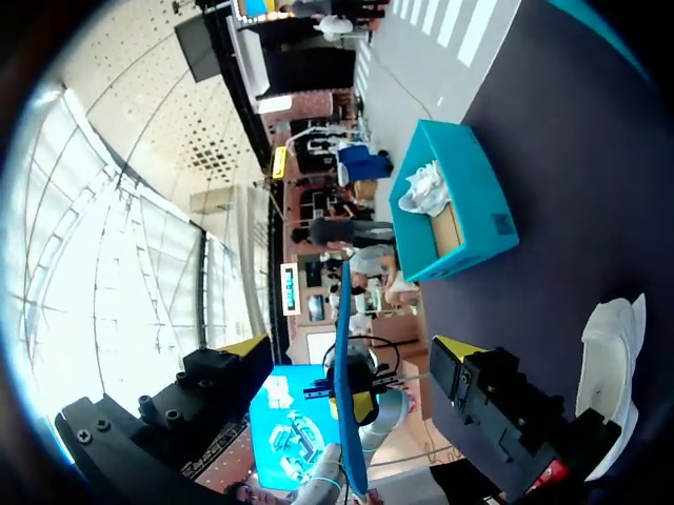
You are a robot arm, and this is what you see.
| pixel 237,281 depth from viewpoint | 580.7 cm |
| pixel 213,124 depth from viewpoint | 413.2 cm |
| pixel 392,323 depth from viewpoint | 297.0 cm |
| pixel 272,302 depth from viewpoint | 673.7 cm |
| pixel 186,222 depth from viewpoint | 474.8 cm |
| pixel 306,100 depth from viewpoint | 514.7 cm |
